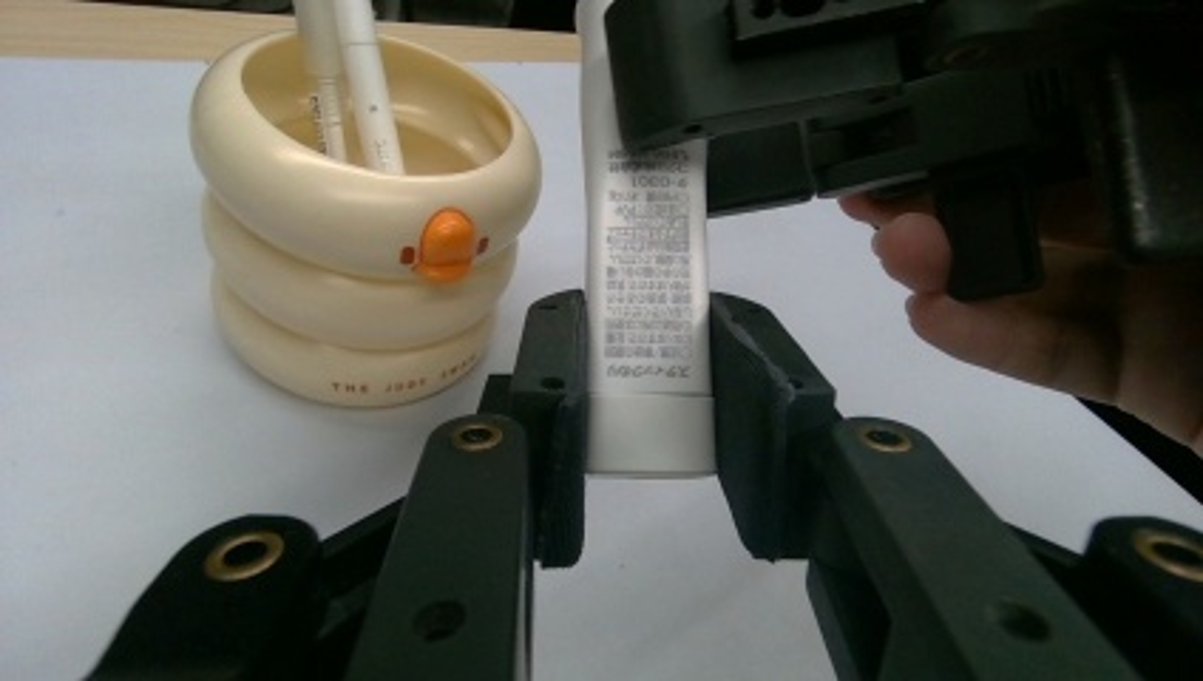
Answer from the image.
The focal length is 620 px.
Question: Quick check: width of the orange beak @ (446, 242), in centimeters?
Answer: Roughly 1.5 centimeters.

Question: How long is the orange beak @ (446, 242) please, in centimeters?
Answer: Probably 2.0 centimeters.

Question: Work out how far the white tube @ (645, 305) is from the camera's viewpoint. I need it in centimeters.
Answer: 9.4 centimeters, roughly.

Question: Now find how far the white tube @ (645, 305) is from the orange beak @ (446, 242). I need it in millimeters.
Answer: Close to 90 millimeters.

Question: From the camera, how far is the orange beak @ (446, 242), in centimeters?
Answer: Close to 16.7 centimeters.

